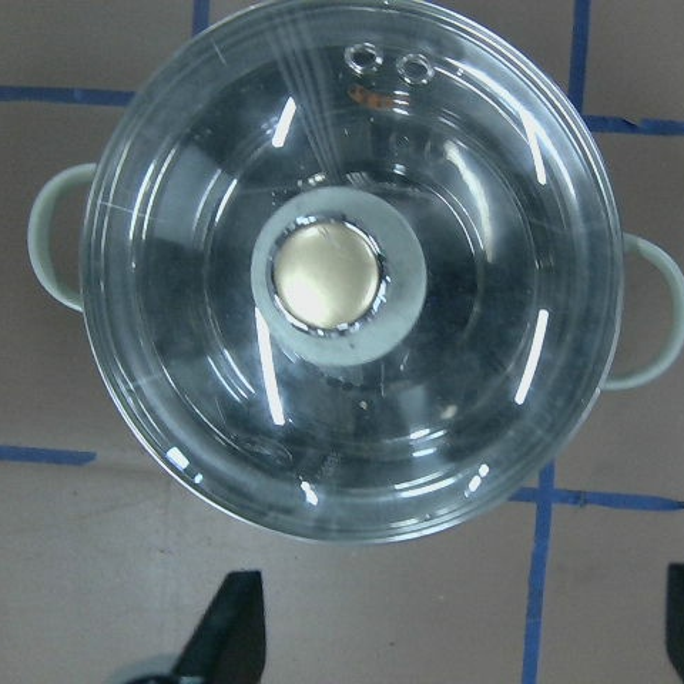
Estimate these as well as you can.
- left-right and up-down from the tool axis to the lid at pixel (354, 241): 32 millimeters left / 84 millimeters up
- the pot handle at pixel (74, 177) offset left or right of the fingertips: 170 millimeters left
- fingertips to the metallic-beige knob: 42 millimeters left / 76 millimeters up / 79 millimeters forward
- up-down alignment to the pot handle at pixel (74, 177), tool frame: 117 millimeters up
- approach-axis distance from fingertips to the lid at pixel (354, 241): 80 millimeters
- the pot handle at pixel (74, 177) depth along approach from the jaw tips: 162 millimeters
